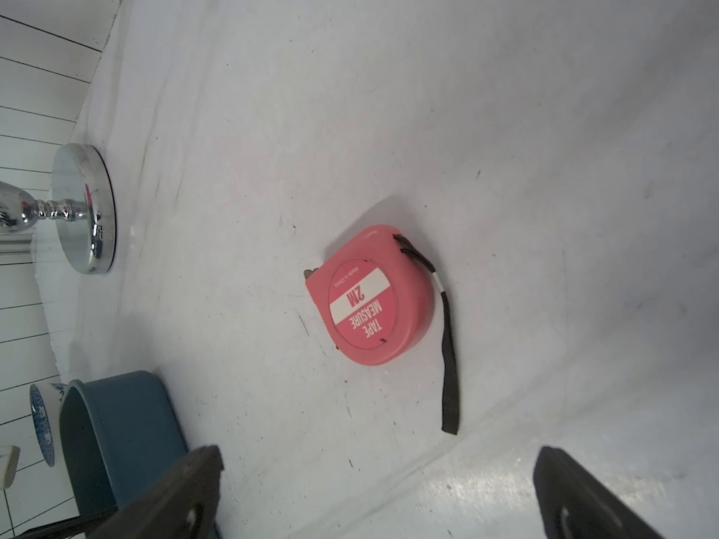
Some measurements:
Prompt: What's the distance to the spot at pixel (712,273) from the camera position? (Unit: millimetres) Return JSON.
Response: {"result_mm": 97}

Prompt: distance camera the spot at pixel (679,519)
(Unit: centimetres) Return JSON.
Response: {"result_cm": 11}

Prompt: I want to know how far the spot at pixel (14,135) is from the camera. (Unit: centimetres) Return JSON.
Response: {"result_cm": 47}

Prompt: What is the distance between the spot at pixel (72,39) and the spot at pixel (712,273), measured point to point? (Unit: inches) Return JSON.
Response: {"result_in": 22}

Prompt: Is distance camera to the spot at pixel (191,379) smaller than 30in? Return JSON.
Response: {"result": true}

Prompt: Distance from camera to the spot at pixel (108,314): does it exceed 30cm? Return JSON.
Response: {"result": true}

